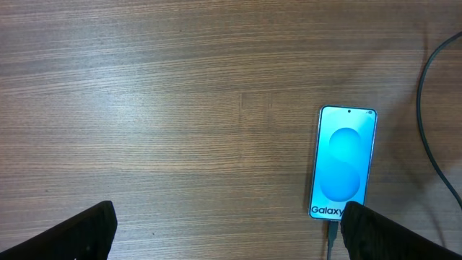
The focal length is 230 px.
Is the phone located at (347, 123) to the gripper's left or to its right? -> right
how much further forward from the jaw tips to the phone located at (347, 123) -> 19.1 centimetres
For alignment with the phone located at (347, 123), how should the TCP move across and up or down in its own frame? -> right: 14.3 centimetres, then down: 4.5 centimetres
